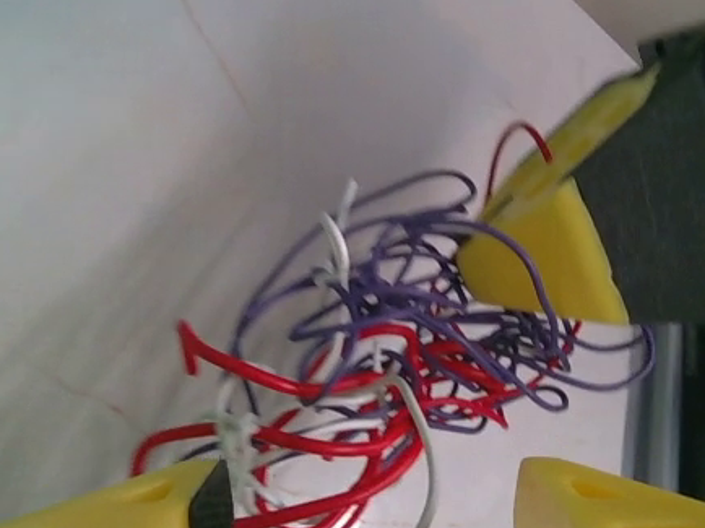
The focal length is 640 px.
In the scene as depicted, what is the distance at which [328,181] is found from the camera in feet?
0.839

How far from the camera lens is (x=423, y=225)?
159 mm

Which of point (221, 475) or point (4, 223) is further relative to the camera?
point (4, 223)

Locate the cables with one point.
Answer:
(393, 351)

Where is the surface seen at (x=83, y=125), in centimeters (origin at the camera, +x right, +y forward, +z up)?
(-8.7, 20.5, 4.5)

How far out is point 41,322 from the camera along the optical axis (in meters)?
0.173

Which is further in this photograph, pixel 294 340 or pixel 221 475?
pixel 294 340

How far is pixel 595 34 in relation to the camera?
0.475 m

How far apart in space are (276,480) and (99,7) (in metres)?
0.175

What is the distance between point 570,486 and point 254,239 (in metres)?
0.160

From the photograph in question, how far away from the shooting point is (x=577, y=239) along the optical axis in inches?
5.47

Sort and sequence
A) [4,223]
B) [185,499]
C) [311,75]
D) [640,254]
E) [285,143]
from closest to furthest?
[185,499], [640,254], [4,223], [285,143], [311,75]

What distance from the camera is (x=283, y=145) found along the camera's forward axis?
25.1 centimetres

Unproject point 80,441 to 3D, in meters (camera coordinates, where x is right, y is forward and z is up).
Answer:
(-0.071, 0.167, -0.046)

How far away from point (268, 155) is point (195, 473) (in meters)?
0.173

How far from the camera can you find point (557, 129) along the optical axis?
0.183 metres

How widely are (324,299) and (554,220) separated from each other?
0.351 ft

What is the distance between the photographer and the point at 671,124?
13.2 cm
